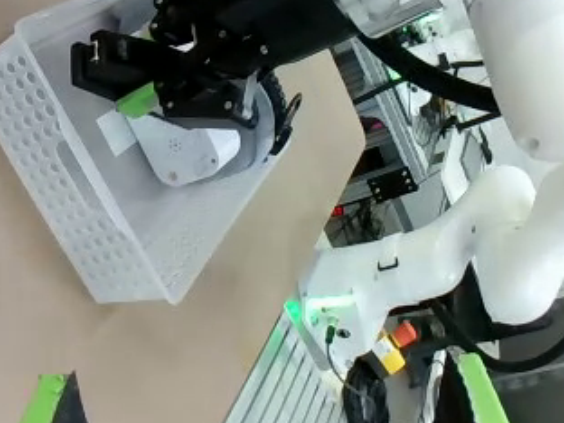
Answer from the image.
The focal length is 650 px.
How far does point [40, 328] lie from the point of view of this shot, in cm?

41.7

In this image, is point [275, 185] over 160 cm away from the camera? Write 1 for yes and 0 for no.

0

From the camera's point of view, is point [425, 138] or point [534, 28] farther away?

point [425, 138]

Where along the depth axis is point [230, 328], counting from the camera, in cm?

62.2

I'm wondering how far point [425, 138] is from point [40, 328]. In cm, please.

195.3

